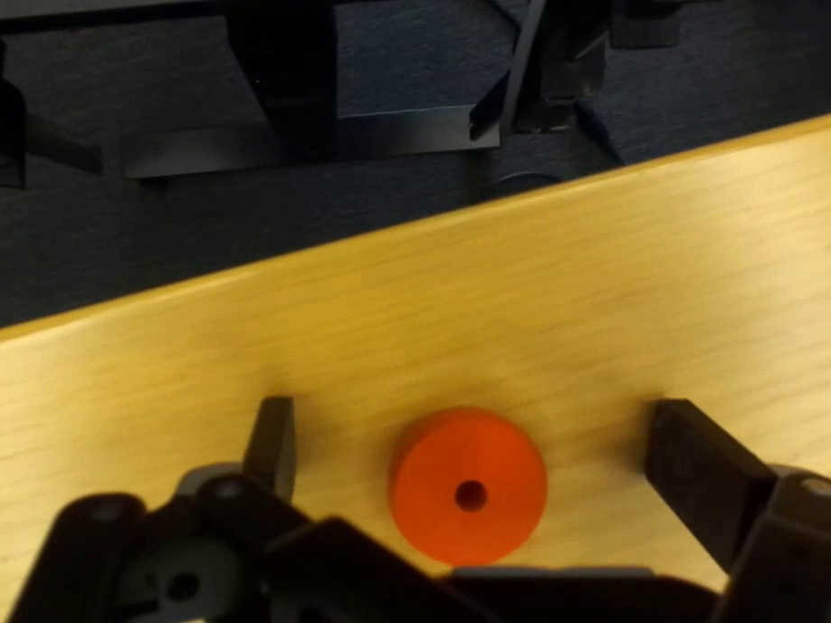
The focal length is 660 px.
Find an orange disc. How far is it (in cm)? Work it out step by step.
Location: (469, 476)
Edges: (394, 457), (539, 517)
Size in the image = sqrt((539 - 394)**2 + (517 - 457)**2) = 157 px
Physical size ~ 3.6 cm
Distance from the camera = focal length * physical size / size in the image = 660 * 3.6 / 157 = 15.1 cm
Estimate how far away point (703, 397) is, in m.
0.161
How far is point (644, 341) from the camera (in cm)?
15.9
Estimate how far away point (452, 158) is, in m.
1.129
